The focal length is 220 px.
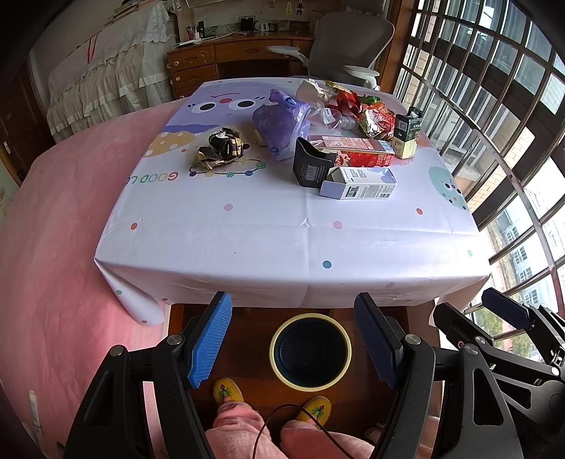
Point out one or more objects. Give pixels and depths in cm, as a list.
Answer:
- wrinkled purple plastic bag (281,122): 30.0 cm
- bent black carton (311,162): 27.4 cm
- long red carton (357,152): 29.4 cm
- lavender cardboard box (358,184): 28.0 cm
- crumpled gold-and-black foil wrapper (221,147): 29.0 cm
- worktop (283,240): 27.0 cm

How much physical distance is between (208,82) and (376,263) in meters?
0.754

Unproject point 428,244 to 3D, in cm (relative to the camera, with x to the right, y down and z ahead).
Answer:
(20.3, 0.6, 28.0)

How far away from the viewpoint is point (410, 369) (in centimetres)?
5.7

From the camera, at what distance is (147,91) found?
1.044m

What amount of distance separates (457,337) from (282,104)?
0.376 metres

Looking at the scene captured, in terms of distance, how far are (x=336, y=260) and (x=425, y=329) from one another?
63.7 cm

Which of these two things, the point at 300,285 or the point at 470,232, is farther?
the point at 470,232

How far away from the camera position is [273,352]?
561 mm

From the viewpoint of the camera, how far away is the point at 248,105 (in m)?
0.453

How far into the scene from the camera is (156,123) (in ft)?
2.161

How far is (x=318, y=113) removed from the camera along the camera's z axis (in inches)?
13.87

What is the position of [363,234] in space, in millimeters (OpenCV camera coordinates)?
(96, -6, 280)

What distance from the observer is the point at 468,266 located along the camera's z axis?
265 mm

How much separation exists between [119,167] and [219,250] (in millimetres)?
623

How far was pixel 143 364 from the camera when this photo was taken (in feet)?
0.201

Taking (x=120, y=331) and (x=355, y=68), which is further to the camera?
(x=355, y=68)

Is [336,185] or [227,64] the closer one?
[336,185]
